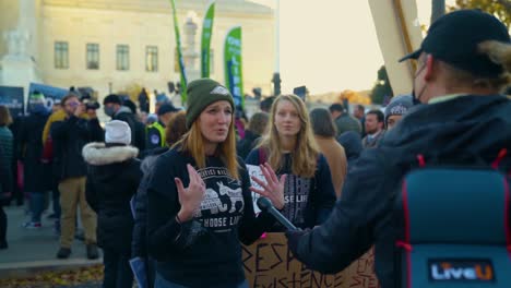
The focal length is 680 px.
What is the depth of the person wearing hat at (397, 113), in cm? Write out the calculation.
Opposite edges: (384, 122), (412, 96)
True size ≈ 28.8 cm
Size in the image = sqrt((412 - 384)^2 + (122 - 96)^2) = 38 px
Distance from the camera = focal length * true size / size in the image = 680 * 28.8 / 38 = 515.4 cm
